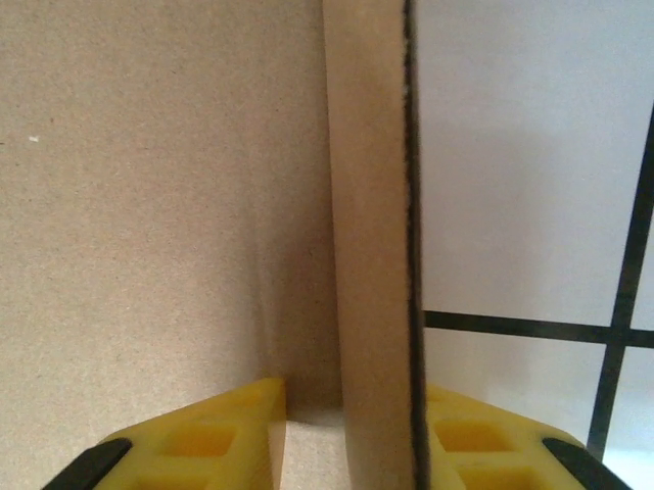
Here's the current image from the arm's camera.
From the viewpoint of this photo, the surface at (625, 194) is 80 mm away.
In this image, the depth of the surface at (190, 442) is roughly 71 mm.
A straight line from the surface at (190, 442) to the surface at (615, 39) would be 108 mm long.
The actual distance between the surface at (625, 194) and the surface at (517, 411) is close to 52 mm.
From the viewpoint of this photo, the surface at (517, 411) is 92 mm away.
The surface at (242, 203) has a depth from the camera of 91 mm.
